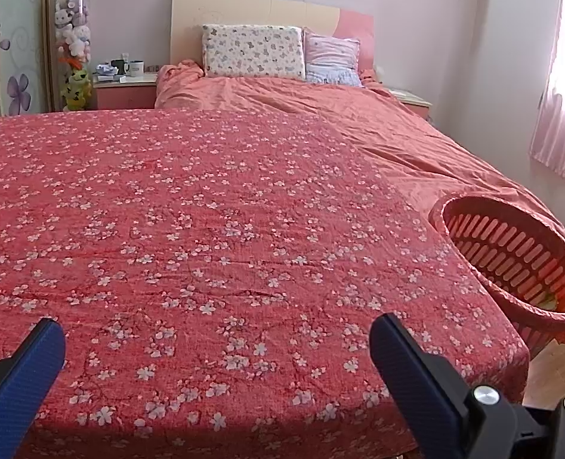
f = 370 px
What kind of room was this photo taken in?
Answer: It was taken in a bedroom.
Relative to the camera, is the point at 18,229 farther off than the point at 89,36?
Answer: Nope
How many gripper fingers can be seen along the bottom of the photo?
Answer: Two gripper fingers
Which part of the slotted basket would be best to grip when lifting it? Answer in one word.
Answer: Rim
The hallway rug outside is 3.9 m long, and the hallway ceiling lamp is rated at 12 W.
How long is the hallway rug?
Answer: 3.9 m
